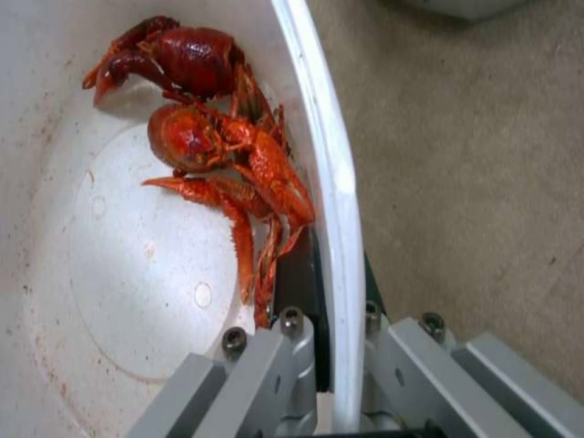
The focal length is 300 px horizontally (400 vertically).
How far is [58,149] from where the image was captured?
0.601ft

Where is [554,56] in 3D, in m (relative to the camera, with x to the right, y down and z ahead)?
(0.486, -0.229, 0.546)

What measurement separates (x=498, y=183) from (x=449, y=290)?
0.617 ft

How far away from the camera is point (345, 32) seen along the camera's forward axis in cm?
69.7

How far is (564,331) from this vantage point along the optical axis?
1.738ft

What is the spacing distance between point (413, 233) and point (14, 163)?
0.652 m

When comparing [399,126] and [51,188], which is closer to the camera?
[51,188]

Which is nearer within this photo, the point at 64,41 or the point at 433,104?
the point at 64,41

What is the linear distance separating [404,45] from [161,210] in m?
0.644

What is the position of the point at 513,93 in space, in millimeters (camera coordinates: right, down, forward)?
(432, -187, 574)

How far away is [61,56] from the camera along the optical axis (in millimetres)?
169

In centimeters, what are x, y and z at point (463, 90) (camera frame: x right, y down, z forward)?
(35.4, -20.4, 61.1)

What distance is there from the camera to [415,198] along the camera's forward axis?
0.655 m

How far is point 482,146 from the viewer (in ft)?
1.966

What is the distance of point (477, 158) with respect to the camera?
0.603m

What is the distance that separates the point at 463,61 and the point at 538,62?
0.414 feet

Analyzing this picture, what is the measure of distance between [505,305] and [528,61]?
354 millimetres

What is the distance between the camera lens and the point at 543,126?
1.821 feet

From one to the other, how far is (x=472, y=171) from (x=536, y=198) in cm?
11.5

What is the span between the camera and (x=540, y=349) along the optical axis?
0.542 meters

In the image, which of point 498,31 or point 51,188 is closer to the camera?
point 51,188
